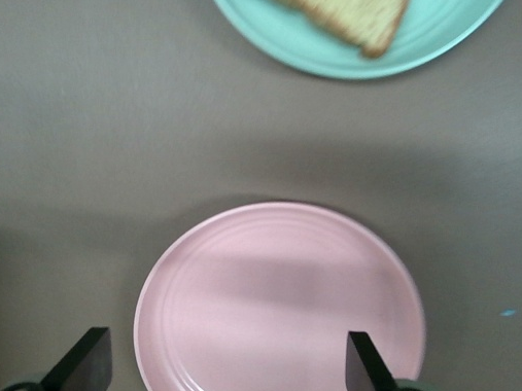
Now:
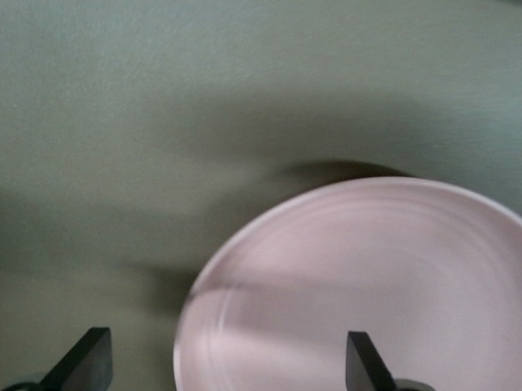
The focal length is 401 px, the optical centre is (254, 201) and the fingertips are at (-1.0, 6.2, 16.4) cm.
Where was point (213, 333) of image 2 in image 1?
[165, 310]
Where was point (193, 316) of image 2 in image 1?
[150, 297]
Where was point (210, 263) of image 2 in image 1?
[164, 256]
